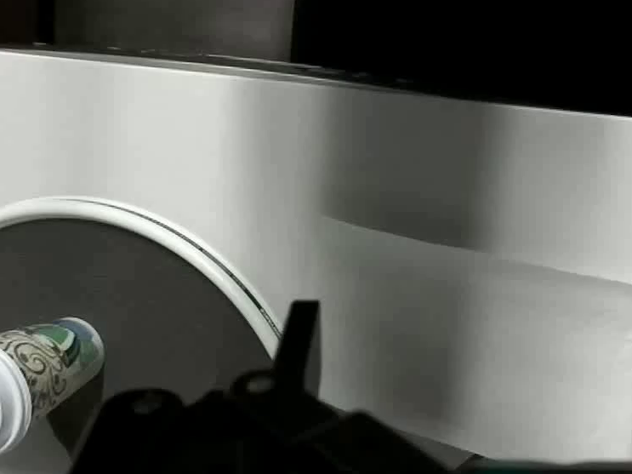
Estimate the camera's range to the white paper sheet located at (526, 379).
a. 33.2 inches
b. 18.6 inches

b.

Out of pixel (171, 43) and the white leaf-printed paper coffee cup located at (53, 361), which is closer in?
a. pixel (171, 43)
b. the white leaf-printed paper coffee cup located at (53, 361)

b.

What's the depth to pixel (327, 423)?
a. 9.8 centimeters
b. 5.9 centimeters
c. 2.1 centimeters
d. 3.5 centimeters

a.

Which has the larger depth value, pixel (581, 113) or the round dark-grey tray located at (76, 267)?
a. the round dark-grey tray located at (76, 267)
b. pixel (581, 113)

a.

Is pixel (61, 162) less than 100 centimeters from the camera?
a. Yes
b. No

a.

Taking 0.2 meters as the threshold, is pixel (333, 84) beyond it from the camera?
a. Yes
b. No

a.

